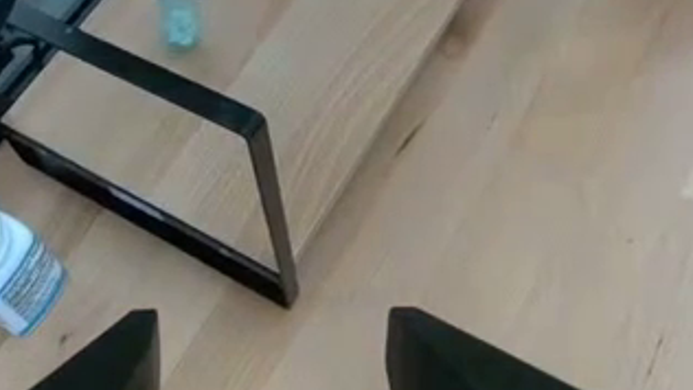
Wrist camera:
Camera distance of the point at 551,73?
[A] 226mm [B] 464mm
[B]
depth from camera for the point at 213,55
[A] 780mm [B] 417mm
[B]
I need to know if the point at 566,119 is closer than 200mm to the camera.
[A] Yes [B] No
[B]
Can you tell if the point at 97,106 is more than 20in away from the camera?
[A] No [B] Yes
[A]
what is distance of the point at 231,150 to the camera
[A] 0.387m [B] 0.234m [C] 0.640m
[A]
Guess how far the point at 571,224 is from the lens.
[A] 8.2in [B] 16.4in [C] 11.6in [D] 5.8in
[B]
